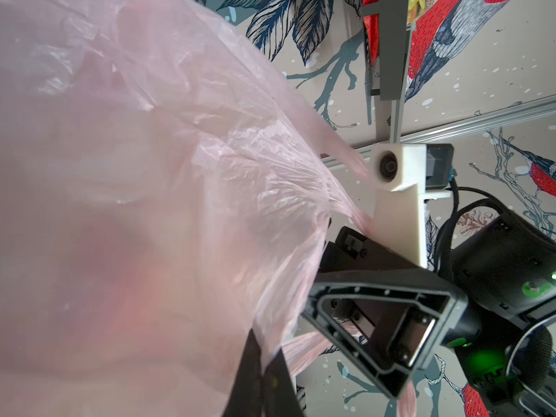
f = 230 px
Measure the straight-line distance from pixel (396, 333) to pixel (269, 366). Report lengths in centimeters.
Just about 9.7cm.

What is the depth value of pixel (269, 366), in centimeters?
Roughly 7.4cm from the viewpoint.

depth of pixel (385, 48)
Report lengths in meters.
That's 0.386m.

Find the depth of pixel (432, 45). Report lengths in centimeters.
59.1cm.

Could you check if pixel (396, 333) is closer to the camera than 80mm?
Nope

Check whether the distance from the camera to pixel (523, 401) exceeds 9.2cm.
Yep

